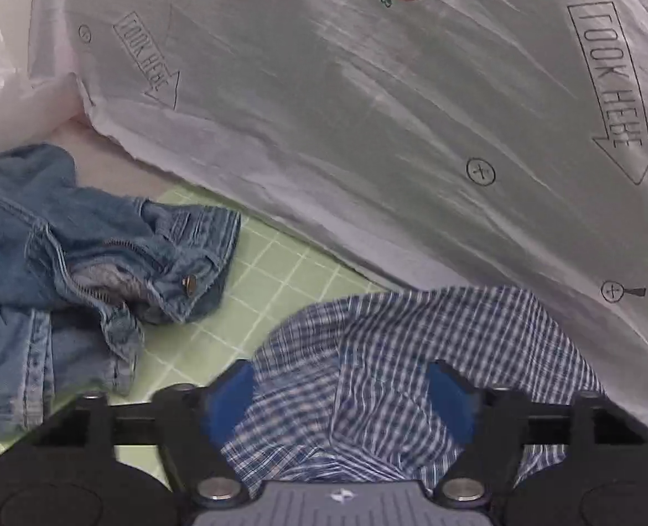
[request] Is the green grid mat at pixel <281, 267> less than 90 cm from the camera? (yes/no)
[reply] Yes
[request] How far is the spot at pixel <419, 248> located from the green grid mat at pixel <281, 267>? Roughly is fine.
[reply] 14 cm
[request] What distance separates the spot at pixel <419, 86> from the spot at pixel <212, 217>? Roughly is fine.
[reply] 23 cm
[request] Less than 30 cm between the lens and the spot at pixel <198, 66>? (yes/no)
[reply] No
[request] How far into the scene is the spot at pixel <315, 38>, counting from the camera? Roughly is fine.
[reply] 33 cm
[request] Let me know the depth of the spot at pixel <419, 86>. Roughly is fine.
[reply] 33 cm
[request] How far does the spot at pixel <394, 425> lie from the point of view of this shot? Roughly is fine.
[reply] 31 cm
